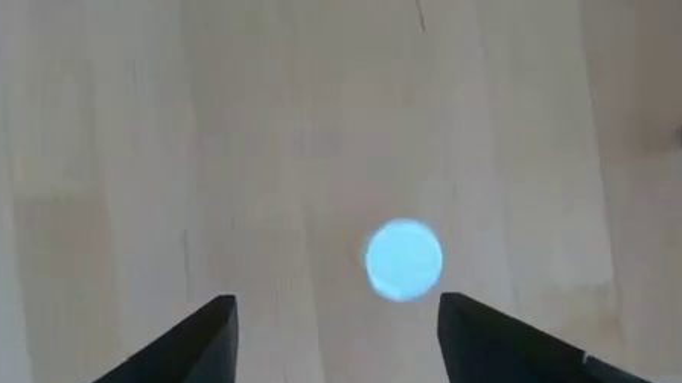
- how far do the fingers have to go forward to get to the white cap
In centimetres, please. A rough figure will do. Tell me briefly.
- Estimated 6 cm.
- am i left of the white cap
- yes
